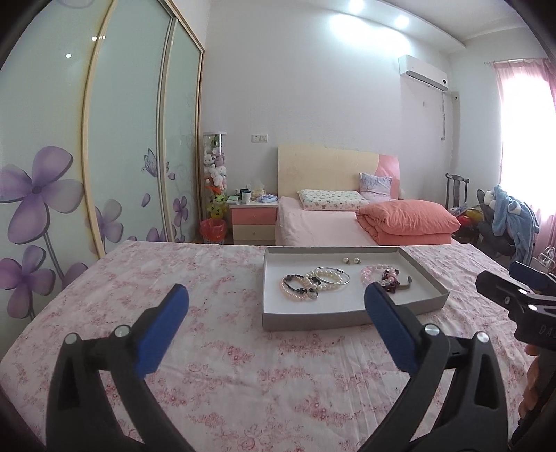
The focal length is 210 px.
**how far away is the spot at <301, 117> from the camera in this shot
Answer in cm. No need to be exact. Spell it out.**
Two hundred eleven centimetres

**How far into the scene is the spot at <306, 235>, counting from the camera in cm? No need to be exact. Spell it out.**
One hundred forty centimetres

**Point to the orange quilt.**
<407, 223>

